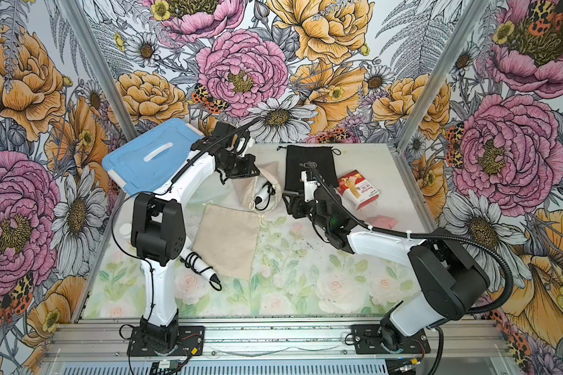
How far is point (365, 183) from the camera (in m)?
1.058
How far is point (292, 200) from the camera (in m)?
0.816
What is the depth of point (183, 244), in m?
0.592
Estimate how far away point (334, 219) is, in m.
0.706
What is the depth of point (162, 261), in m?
0.554
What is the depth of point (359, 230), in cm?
64.3
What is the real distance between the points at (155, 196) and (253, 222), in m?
0.488
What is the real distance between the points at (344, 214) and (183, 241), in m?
0.363
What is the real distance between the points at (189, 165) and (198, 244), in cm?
40.1
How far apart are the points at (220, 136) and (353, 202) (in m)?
0.561
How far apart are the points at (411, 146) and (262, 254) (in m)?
0.813
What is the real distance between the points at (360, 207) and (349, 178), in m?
0.121
